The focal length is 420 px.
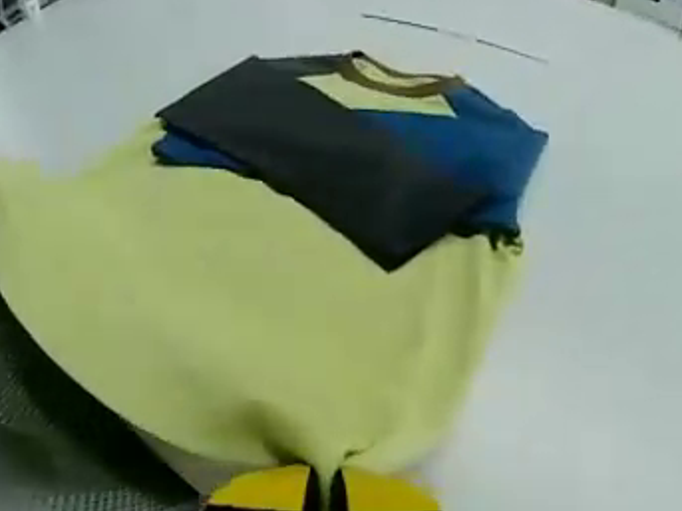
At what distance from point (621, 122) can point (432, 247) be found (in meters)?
0.305

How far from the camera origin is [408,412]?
175 millimetres

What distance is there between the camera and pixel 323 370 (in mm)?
176

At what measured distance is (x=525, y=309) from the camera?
0.727ft

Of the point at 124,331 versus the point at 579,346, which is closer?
the point at 124,331

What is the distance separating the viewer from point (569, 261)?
0.800ft

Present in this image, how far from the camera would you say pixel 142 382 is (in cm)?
13.5

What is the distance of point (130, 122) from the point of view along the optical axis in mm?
379

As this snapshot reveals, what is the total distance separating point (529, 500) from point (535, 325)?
0.317 feet

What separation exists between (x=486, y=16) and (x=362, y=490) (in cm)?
68.5

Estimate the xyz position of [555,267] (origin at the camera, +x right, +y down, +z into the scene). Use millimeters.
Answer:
(136, 6, 241)

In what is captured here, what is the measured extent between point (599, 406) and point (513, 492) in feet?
0.222

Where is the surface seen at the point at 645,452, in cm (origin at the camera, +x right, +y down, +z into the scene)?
(16.2, 10.0, 16.0)

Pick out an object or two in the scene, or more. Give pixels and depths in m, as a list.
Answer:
- yellow T-shirt (235,301): 0.194 m
- white table (653,241): 0.253 m

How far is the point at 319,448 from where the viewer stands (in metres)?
0.117

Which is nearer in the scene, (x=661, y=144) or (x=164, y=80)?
(x=661, y=144)

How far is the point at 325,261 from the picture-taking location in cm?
23.1

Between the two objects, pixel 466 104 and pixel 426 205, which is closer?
pixel 426 205
